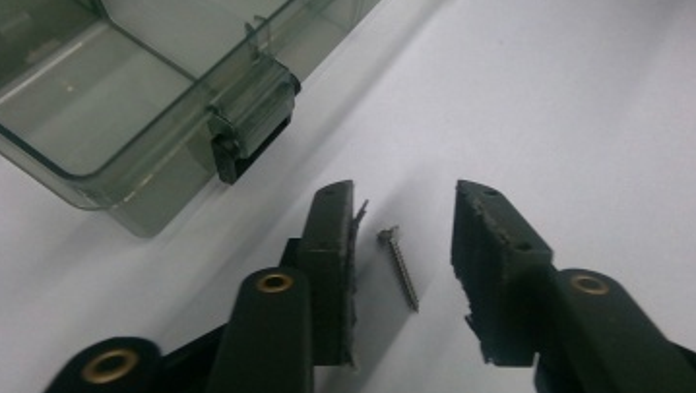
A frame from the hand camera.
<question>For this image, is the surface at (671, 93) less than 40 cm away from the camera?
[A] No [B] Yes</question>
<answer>[B] Yes</answer>
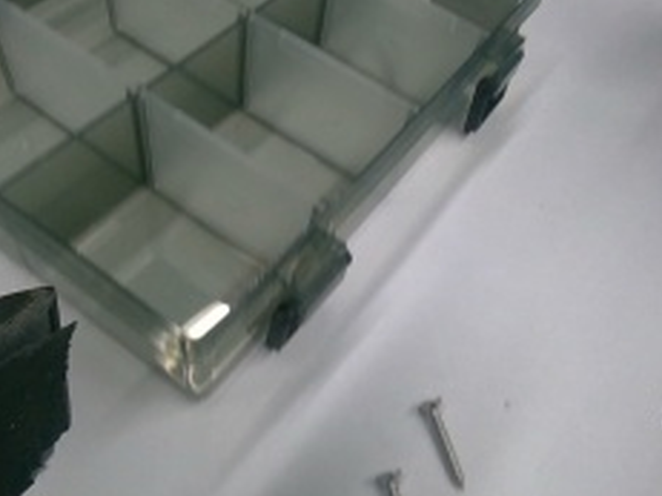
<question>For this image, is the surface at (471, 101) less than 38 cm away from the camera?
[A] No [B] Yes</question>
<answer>[B] Yes</answer>
